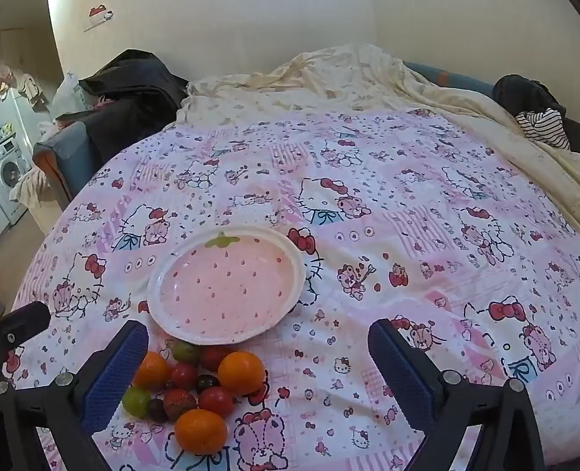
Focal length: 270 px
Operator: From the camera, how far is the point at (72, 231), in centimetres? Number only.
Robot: 37.5
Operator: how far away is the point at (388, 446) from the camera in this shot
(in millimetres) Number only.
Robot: 158
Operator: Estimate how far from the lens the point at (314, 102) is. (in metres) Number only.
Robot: 1.057
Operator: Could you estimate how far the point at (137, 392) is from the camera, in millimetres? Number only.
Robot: 195
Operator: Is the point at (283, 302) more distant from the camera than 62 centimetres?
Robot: no
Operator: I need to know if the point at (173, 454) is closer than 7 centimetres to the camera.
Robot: no
